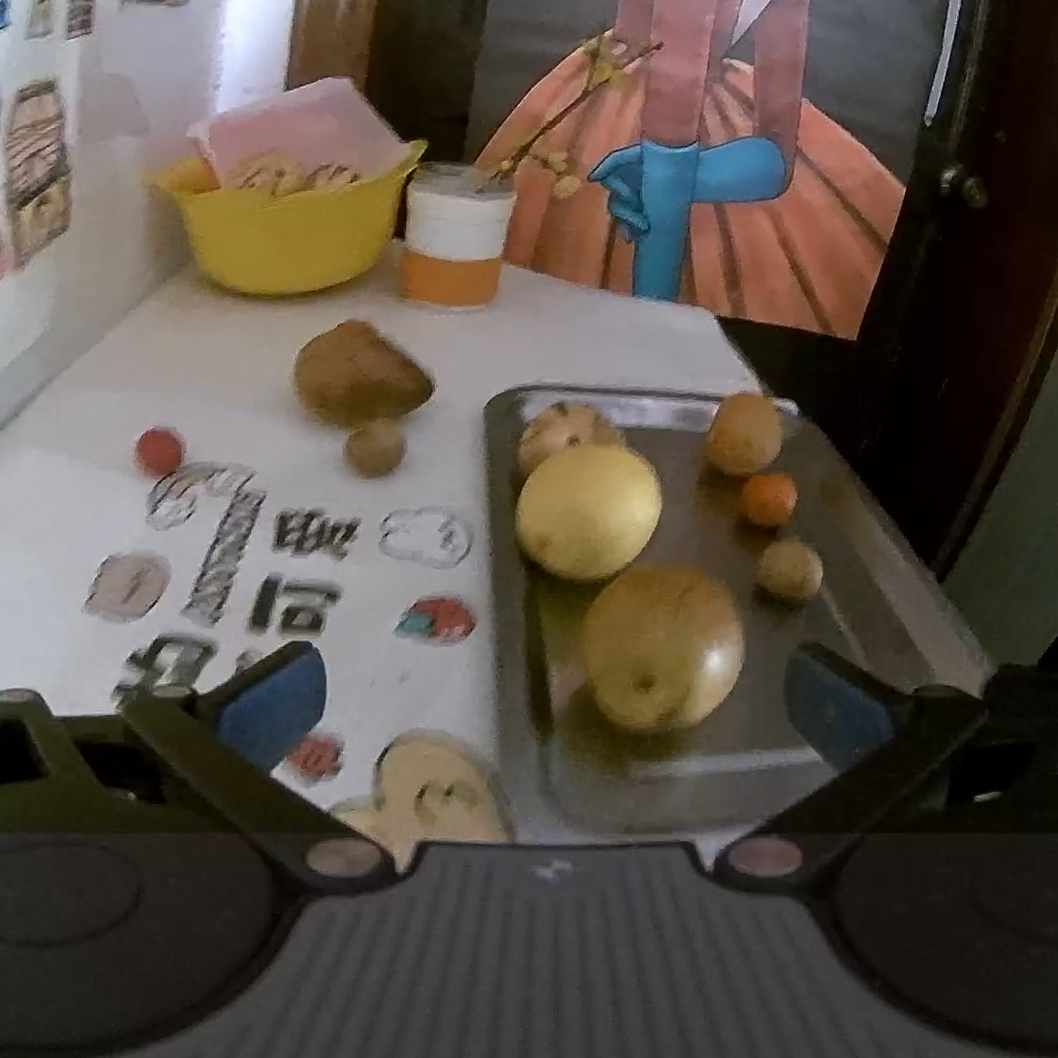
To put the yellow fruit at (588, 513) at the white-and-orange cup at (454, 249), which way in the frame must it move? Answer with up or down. Up
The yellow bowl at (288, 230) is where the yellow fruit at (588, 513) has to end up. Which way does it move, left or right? Left
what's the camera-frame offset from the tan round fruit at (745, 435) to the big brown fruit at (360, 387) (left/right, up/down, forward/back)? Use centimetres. 20.1 centimetres to the left, 2.4 centimetres up, 1.5 centimetres back
